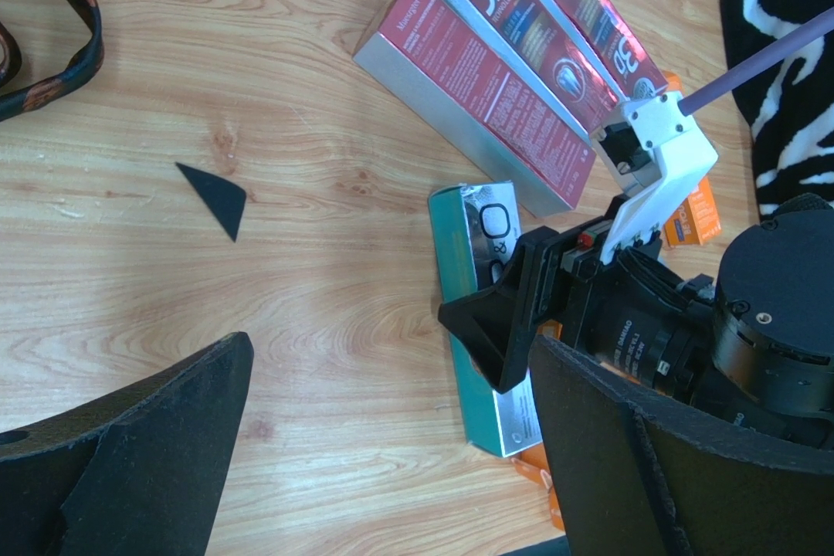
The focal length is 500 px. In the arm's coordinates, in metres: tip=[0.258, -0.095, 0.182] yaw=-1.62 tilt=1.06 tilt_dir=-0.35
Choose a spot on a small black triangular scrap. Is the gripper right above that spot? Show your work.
Small black triangular scrap: at (217, 197)
Spot straight below the gripper: (256, 340)
Offset right in the image ≈ -0.027 m
Offset up in the image ≈ 0.085 m
Image right, in the arm's axes = (cos(yaw), sin(yaw)) = (cos(-1.62), sin(-1.62)) = (-0.049, -0.999)
Image up, in the arm's axes = (-sin(yaw), cos(yaw)) = (0.999, -0.049)
Move = offset right * image right + offset up * image up = -0.027 * (-0.049, -0.999) + 0.085 * (0.999, -0.049) = (0.086, 0.023) m
Target = tip + move = (0.258, -0.095) + (0.086, 0.023) = (0.344, -0.072) m
Length of the move = sqrt(0.086^2 + 0.023^2) = 0.089 m
Lined up (within 0.02 m)? 0.089 >= 0.02, so no
